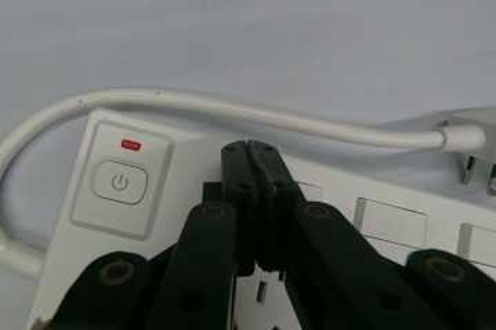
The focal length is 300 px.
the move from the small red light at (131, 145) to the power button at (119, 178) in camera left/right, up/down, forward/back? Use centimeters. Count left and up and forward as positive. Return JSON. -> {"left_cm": 0.4, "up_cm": -1.2, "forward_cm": -0.2}
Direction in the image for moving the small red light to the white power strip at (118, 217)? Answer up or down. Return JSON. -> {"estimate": "down"}
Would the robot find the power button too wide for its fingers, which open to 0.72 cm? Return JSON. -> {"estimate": true}
